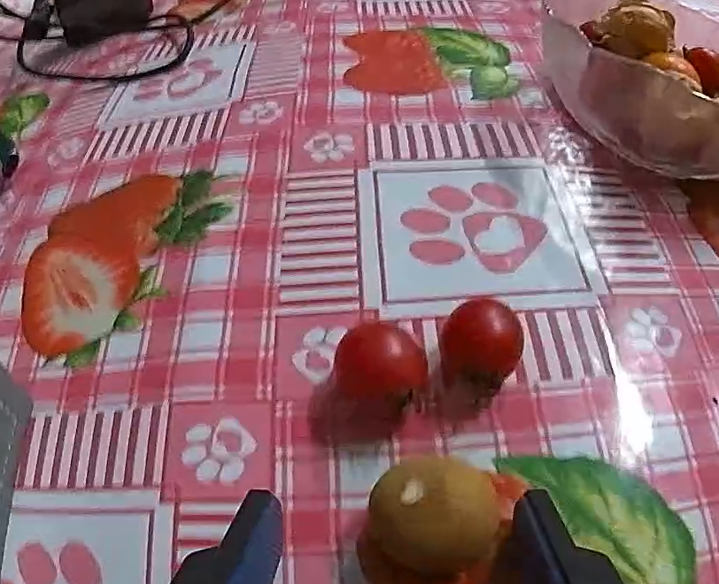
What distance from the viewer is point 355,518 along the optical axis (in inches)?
4.72

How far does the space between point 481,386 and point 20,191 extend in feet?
0.709

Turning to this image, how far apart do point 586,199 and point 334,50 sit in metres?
0.151

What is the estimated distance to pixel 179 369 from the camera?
5.83 inches

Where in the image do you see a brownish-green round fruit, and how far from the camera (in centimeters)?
[432, 516], 9.8 centimeters

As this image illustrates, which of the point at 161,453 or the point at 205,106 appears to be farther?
the point at 205,106

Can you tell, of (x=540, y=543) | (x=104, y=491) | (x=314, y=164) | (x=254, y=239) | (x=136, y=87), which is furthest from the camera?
(x=136, y=87)

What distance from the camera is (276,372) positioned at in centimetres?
14.6

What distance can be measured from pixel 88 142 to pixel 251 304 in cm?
14.0

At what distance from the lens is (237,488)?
0.413 ft

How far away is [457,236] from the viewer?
17.4 cm

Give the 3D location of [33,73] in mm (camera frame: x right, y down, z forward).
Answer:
(-191, -134, 260)

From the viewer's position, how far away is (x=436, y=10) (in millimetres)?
294

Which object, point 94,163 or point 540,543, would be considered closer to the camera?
point 540,543

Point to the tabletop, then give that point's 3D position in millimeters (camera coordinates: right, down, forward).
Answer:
(481, 233), at (39, -20, 175)

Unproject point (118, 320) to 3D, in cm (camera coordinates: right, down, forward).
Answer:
(-7.7, 0.7, 16.2)

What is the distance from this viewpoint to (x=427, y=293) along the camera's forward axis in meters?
0.161

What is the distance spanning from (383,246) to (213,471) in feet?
0.283

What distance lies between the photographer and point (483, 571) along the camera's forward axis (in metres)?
0.110

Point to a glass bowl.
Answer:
(658, 118)
